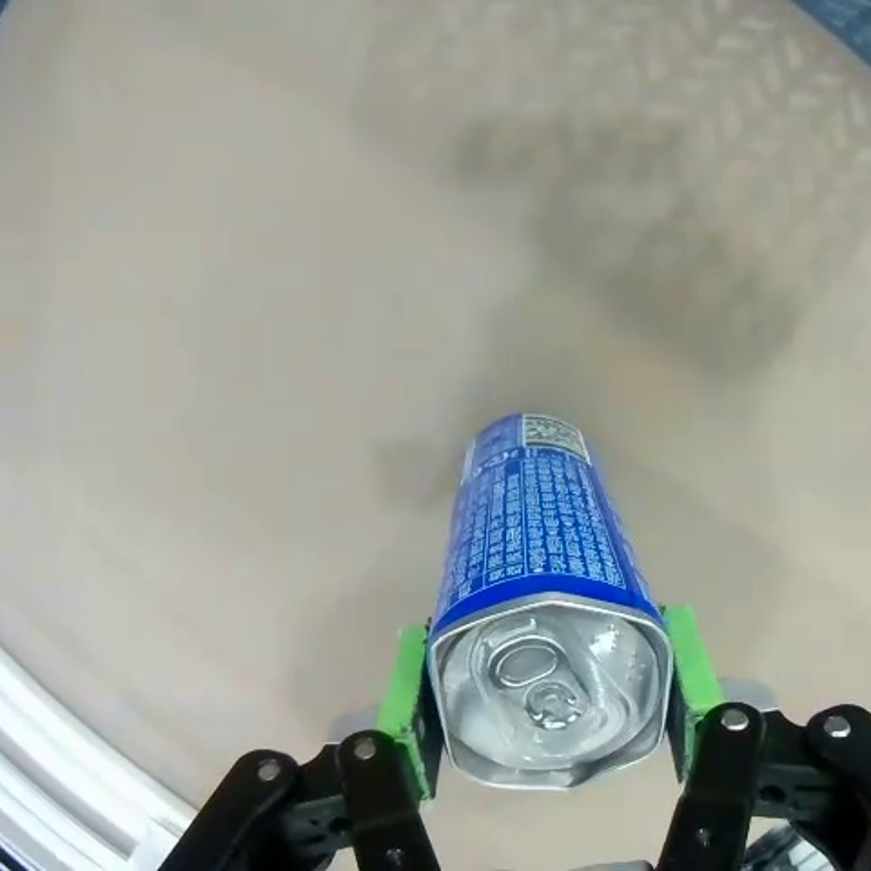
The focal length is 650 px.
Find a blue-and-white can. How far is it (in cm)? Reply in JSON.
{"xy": [550, 661], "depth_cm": 12.0}
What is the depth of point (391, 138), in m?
0.22
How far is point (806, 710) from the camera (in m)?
0.29
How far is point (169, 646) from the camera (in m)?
0.28
